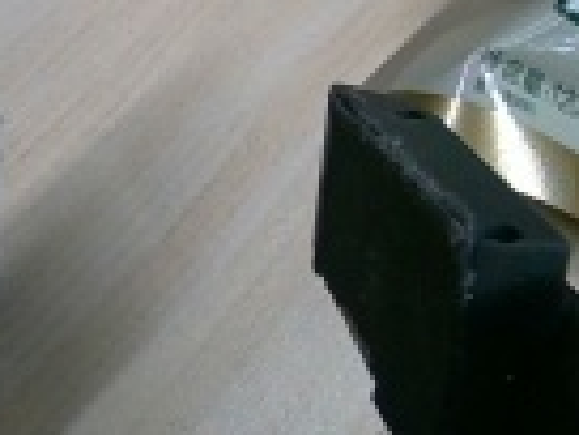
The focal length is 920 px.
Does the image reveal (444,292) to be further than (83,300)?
No

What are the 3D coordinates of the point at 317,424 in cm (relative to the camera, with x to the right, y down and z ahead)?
(0.3, 2.9, 14.0)

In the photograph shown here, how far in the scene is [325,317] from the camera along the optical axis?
14.5 cm

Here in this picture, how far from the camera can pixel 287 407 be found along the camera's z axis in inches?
5.44

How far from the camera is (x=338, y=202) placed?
0.327ft

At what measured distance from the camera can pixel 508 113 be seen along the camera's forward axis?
150 mm

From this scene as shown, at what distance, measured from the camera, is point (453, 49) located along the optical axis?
5.99 inches

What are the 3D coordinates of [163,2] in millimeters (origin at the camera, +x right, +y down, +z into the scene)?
(-20, -35, 146)

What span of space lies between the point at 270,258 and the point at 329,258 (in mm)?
41

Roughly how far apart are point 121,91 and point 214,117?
1.5 cm

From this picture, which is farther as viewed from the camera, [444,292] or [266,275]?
[266,275]

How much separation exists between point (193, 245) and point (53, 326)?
0.96 inches

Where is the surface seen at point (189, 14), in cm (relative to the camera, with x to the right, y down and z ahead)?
(-1.6, -3.3, 14.8)

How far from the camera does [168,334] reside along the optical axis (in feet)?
0.436

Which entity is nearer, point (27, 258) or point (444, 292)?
point (444, 292)

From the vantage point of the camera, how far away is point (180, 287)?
0.445 feet

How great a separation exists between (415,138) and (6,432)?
0.067 m

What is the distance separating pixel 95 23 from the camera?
14.0cm

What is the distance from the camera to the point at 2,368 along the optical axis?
12.2cm

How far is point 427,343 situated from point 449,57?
0.078 m

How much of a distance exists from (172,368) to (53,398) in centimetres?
1.7
